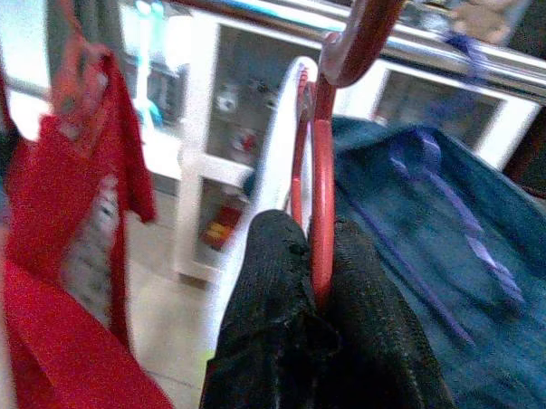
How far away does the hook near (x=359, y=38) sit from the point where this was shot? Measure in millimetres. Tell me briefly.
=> The hook near (x=359, y=38) is at a depth of 62 mm.
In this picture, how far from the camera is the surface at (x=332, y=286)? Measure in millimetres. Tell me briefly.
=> Relative to the camera, the surface at (x=332, y=286) sits at a depth of 68 mm.
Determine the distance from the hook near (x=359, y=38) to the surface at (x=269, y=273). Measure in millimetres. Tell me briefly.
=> The real-world distance between the hook near (x=359, y=38) and the surface at (x=269, y=273) is approximately 45 mm.
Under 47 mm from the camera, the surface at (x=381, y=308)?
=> No.
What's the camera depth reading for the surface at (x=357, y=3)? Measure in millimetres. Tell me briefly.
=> The camera sees the surface at (x=357, y=3) at a depth of 62 mm.
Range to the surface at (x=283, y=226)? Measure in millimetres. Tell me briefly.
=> The distance between the lens and the surface at (x=283, y=226) is 81 mm.
